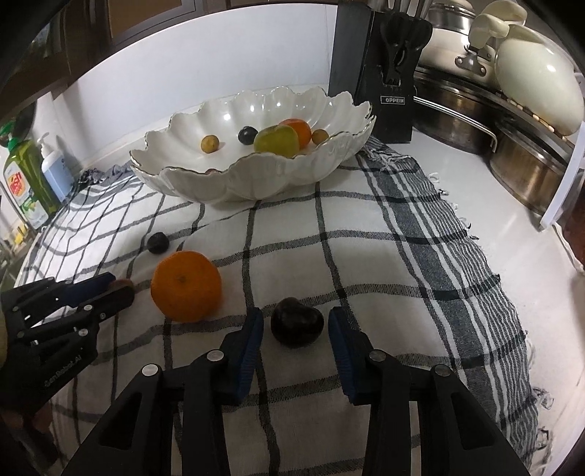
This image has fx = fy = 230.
From the camera's viewpoint, the farther of point (181, 159) and point (309, 294) is point (181, 159).
Point (312, 226) lies at roughly 185 millimeters from the camera.
The vector from point (185, 328) to point (162, 150) has a length of 238 millimeters.
The Euclidean distance from point (408, 118) to point (309, 294) measures 296 millimeters.
The depth of point (425, 264) is 152 millimeters.
